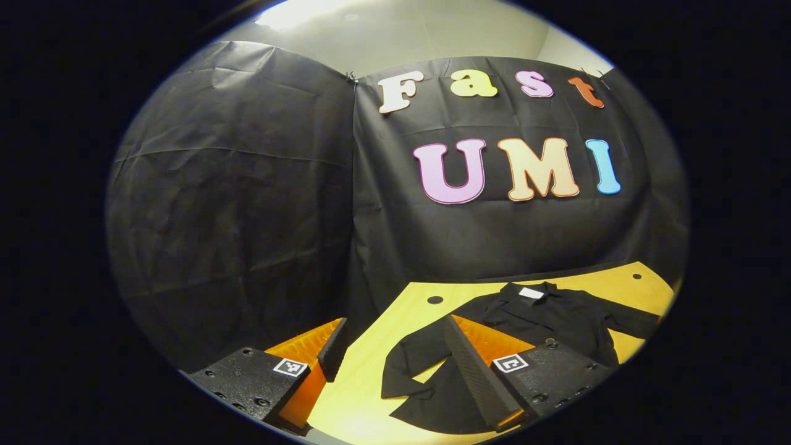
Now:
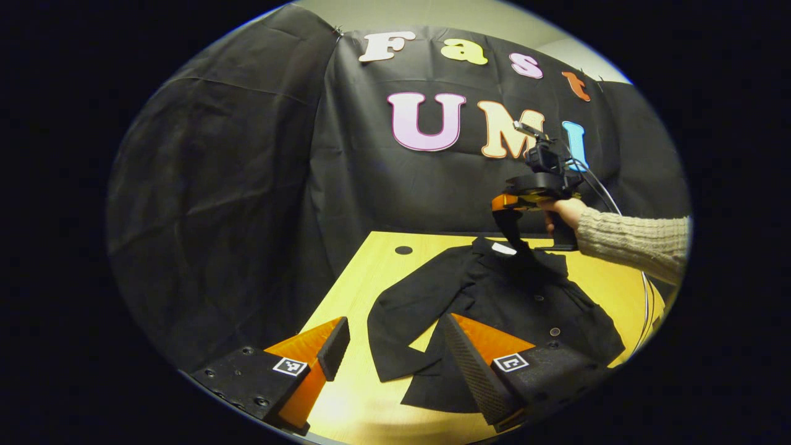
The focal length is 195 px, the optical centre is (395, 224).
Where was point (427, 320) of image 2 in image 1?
[438, 357]
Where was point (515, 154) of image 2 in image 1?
[543, 192]
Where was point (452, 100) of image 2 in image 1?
[472, 146]
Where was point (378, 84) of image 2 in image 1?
[402, 138]
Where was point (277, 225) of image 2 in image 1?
[326, 277]
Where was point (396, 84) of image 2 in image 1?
[418, 137]
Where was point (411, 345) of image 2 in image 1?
[415, 377]
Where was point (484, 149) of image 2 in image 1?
[511, 194]
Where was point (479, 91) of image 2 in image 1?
[497, 129]
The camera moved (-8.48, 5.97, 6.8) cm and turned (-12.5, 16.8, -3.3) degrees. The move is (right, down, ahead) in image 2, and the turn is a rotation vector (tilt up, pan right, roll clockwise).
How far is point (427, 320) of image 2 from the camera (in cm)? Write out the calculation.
In image 1: (438, 357)
Lens distortion: too large to triangulate
Estimated depth ≈ 28.8 cm
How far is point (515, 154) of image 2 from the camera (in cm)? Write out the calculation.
In image 1: (543, 192)
Lens distortion: too large to triangulate
Estimated depth ≈ 62.6 cm
